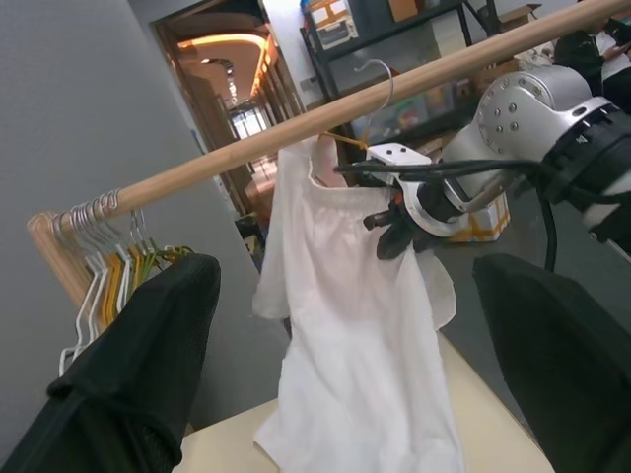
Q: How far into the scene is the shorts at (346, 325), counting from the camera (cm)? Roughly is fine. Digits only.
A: 42
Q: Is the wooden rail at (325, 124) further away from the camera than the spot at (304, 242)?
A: nope
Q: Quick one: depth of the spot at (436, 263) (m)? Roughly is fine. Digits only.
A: 0.40
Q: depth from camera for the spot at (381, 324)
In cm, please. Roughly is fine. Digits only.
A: 41
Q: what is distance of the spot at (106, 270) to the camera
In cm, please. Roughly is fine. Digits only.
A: 40
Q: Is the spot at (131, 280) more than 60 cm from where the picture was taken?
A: nope
